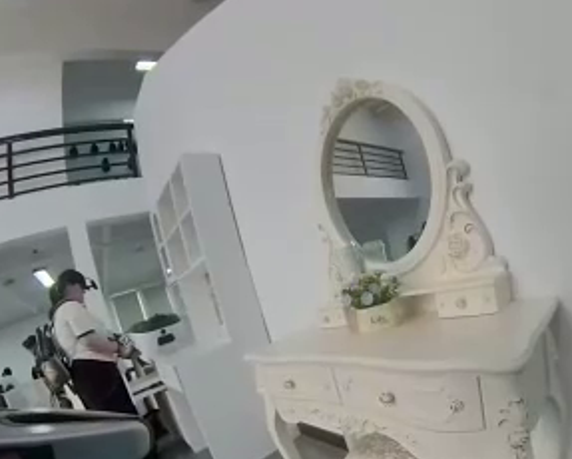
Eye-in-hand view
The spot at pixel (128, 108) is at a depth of 403.4 cm.
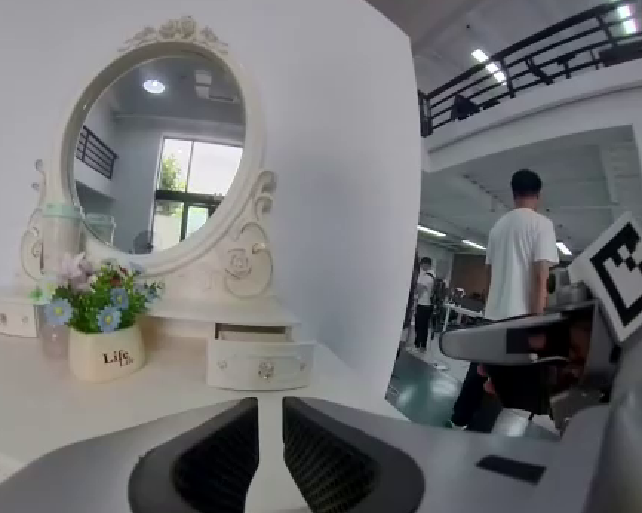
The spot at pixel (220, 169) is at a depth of 50.0 cm.
